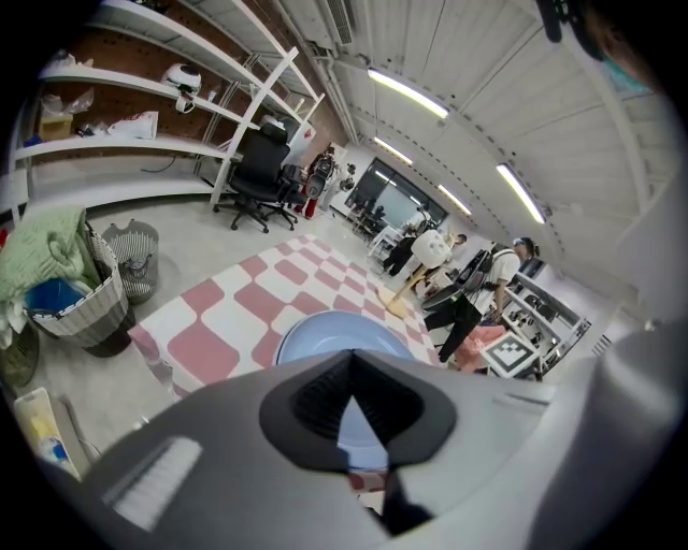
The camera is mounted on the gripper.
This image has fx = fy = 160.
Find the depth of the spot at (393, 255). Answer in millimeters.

3144

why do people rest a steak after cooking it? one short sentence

Resting lets the juices settle so the meat stays moist when cut.

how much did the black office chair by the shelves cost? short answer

Can't tell from the photo

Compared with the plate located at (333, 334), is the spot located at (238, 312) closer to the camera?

Yes

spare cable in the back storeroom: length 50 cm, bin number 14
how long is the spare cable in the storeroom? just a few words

50 cm

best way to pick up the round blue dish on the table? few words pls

Grip it gently by the rim

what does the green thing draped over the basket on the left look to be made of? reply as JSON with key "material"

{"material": "knitted or woven fabric"}

